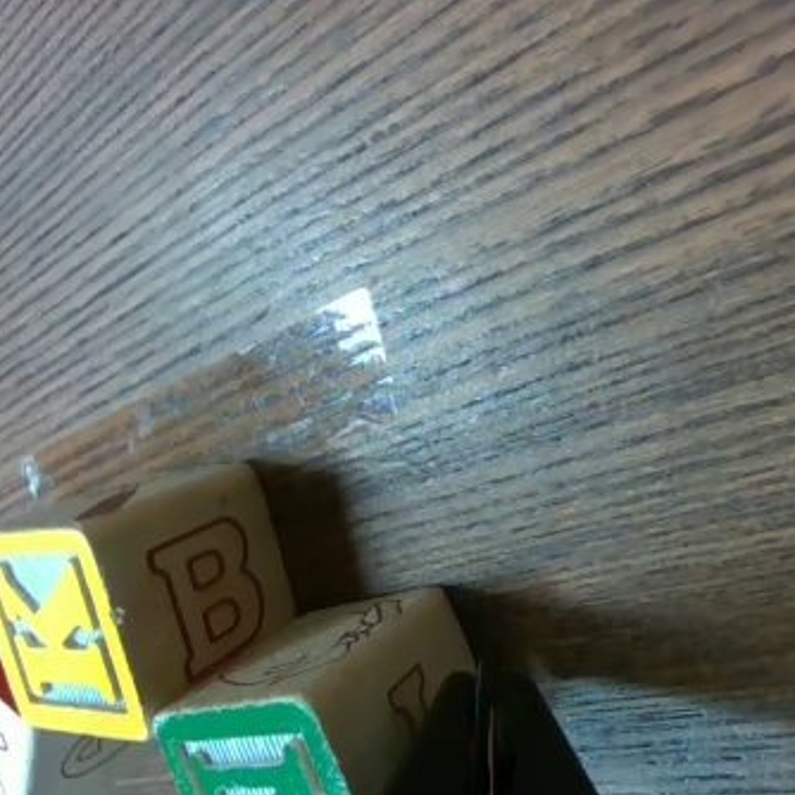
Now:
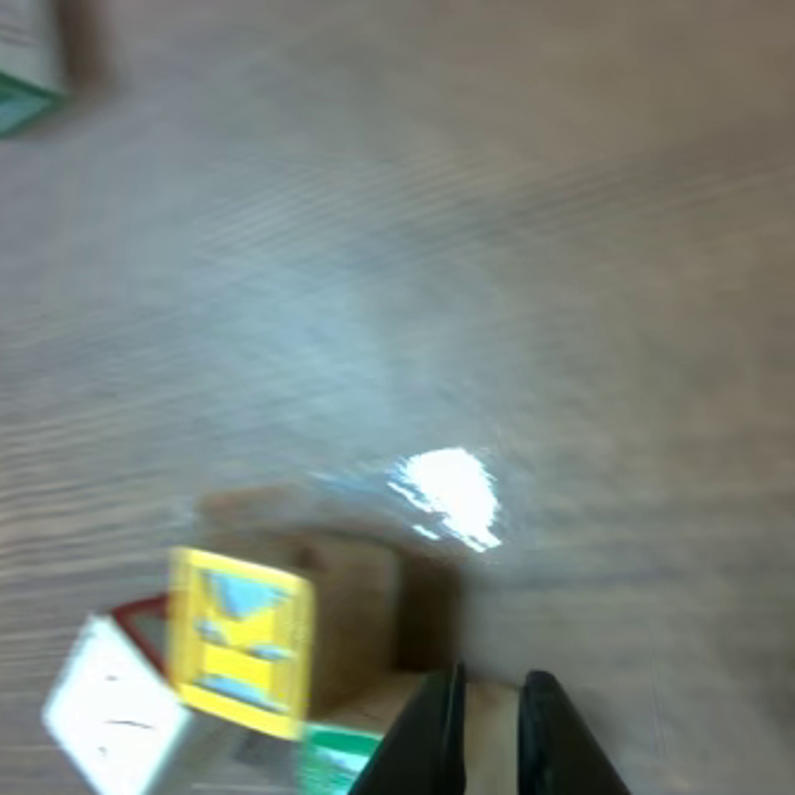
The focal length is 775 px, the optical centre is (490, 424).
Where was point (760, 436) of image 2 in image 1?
[671, 174]
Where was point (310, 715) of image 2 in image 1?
[151, 703]
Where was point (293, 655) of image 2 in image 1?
[109, 634]
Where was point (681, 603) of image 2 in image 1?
[614, 454]
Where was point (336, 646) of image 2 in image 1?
[165, 610]
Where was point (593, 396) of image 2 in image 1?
[428, 184]
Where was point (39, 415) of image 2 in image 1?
out of view
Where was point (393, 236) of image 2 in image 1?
[131, 39]
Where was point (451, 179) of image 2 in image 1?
out of view
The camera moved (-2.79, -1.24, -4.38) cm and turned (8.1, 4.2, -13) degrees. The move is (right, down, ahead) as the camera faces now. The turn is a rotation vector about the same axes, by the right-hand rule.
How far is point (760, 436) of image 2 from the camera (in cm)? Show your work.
Match in image 1: (671, 174)
Lens distortion: small
With the camera's turn undone = (671, 174) rotated by (-8.1, -4.2, 13) degrees = (645, 331)
Parallax in x = 645 - 760 = -115 px
Pixels from centre = 645 - 490 = 155 px
Depth = (focal length × move right - pixels from centre × move ahead) / parallax = (775 × (-2.79) - 155 × (-4.38)) / (-115) = (-2162.25 - (-678.9)) / (-115) = -1483.35 / (-115) = 12.9 cm
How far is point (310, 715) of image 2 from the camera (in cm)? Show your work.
Match in image 1: (151, 703)
Lens distortion: small
With the camera's turn undone = (151, 703) rotated by (-8.1, -4.2, 13) degrees = (-15, 746)
Parallax in x = -15 - 310 = -325 px
Pixels from centre = -15 - 490 = -505 px
Depth = (focal length × move right - pixels from centre × move ahead) / parallax = (775 × (-2.79) - (-505) × (-4.38)) / (-325) = (-2162.25 - 2211.9) / (-325) = -4374.15 / (-325) = 13.5 cm
